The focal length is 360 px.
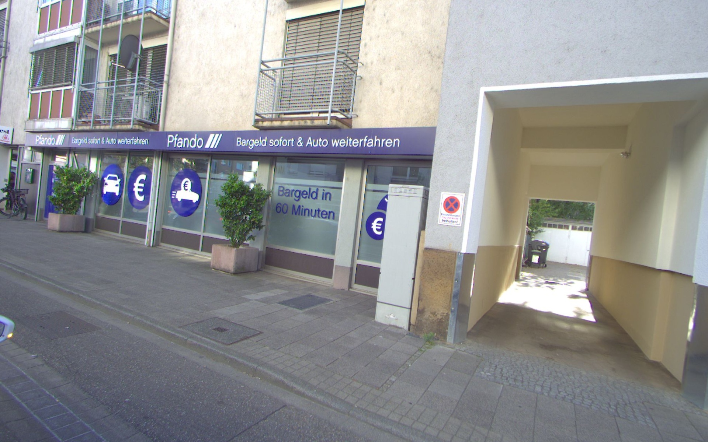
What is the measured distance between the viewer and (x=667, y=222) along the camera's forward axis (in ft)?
16.0

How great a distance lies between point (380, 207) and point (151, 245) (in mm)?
6552

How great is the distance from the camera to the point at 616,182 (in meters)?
9.09

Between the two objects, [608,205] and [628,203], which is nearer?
[628,203]

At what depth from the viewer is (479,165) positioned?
4522mm

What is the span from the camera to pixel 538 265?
1942 centimetres

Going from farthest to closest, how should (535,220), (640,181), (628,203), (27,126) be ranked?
(535,220) > (27,126) > (628,203) > (640,181)

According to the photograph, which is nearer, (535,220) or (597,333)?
(597,333)

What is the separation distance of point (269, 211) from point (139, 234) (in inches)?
185

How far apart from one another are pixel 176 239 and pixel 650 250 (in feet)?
32.3

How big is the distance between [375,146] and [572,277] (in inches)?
589

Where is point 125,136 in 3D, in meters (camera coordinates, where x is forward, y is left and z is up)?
(9.65, 6.09, 2.41)

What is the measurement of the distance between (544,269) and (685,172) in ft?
52.3

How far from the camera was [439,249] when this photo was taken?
15.4 feet

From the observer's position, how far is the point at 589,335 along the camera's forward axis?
5.94m

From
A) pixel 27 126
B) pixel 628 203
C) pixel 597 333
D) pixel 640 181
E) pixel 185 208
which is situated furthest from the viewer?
pixel 27 126

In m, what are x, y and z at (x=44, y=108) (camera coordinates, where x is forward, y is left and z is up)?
(11.65, 9.96, 3.77)

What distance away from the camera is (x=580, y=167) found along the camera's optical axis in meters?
12.8

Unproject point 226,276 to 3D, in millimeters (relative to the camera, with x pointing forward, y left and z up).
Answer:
(7112, 2518, -859)

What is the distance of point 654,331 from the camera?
5054 mm

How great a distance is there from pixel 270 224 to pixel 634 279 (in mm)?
7079

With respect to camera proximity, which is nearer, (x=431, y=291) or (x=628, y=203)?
(x=431, y=291)

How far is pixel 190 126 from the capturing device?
30.0 feet
